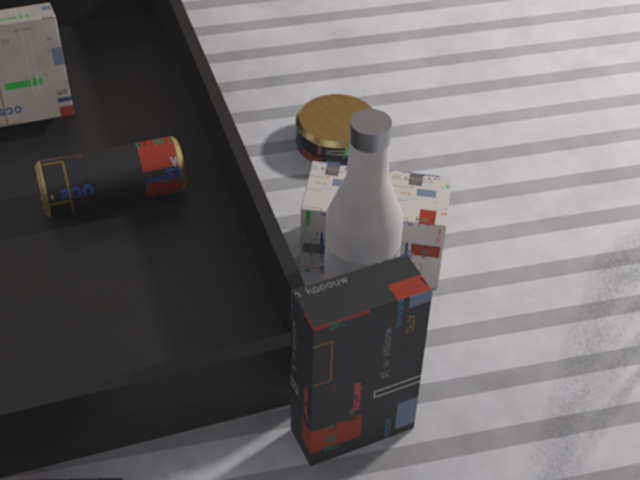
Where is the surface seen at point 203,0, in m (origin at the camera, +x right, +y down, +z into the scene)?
(-0.139, -0.286, 1.313)

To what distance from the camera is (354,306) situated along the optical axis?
75.0 centimetres

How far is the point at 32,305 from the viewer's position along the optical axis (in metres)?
0.959

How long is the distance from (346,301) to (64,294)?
1.066 ft

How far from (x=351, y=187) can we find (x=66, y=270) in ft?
1.025

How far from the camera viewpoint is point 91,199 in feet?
3.341

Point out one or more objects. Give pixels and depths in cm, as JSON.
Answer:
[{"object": "can", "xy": [110, 176], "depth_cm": 101.5}]

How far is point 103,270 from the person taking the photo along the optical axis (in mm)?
990

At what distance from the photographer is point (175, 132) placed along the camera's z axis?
113.1 cm

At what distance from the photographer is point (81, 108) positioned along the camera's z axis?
1156 mm

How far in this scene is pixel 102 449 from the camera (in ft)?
2.800

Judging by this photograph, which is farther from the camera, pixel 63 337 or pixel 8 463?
pixel 63 337

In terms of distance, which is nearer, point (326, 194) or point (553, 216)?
point (326, 194)

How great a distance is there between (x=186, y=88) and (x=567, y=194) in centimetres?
41.8

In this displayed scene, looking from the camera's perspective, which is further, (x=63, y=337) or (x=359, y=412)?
(x=63, y=337)

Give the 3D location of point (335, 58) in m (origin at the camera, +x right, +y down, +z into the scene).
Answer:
(0.017, -0.204, 1.235)

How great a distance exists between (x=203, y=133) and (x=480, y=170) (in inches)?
11.23

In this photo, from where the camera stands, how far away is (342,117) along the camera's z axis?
1.103 meters
